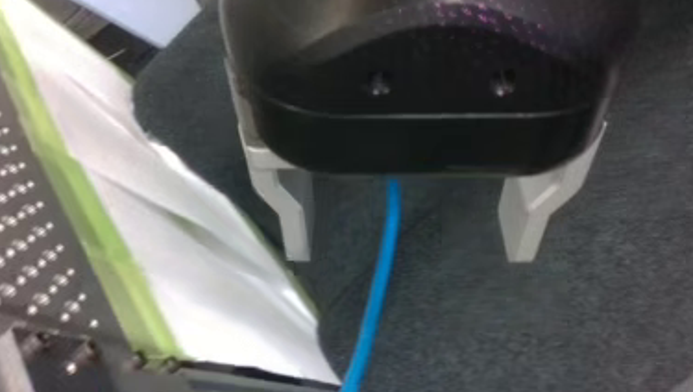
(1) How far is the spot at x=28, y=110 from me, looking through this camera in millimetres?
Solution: 474 millimetres
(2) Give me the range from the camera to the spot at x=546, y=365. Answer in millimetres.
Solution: 562 millimetres
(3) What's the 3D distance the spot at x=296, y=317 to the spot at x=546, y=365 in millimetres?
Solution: 299 millimetres
